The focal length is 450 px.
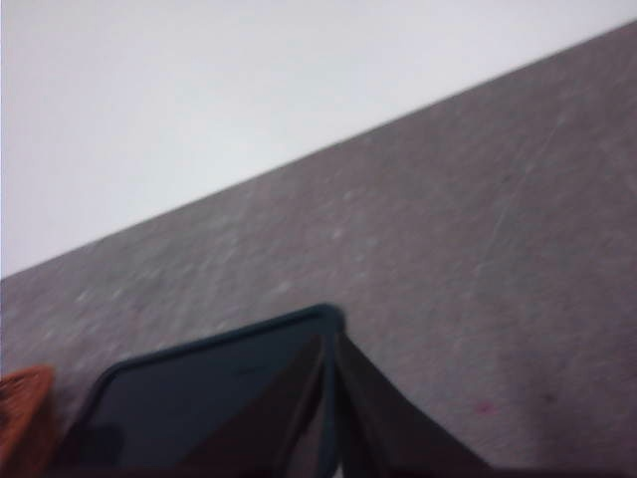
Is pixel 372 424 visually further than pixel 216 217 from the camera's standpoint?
No

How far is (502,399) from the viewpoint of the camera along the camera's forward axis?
27.6cm

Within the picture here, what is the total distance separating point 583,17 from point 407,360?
22.88 inches

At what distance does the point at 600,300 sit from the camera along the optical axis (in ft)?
0.99

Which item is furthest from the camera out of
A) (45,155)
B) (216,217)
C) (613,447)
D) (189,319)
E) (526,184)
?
(45,155)

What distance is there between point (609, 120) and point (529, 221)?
171 mm

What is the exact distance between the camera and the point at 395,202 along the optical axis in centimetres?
51.0

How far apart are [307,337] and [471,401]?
149 mm

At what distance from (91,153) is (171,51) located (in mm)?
231

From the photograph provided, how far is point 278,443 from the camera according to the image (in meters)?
0.07

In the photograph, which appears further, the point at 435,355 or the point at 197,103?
the point at 197,103

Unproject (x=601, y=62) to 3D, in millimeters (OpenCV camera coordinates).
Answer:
(350, -224, 576)

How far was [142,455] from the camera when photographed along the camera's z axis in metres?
0.35

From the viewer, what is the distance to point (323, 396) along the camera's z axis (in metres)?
0.10

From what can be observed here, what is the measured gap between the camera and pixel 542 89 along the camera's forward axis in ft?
1.92

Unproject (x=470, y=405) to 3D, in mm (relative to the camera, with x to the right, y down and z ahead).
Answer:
(89, 104, 281)

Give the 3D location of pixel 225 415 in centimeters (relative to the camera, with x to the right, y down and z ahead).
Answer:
(-7.8, 13.7, 34.9)

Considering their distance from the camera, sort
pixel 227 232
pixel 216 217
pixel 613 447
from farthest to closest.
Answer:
pixel 216 217, pixel 227 232, pixel 613 447

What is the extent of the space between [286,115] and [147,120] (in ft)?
0.73

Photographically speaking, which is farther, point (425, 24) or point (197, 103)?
point (197, 103)

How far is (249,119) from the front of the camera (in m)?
0.72

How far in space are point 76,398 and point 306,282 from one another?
0.857ft

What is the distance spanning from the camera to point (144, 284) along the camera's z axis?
2.000 ft
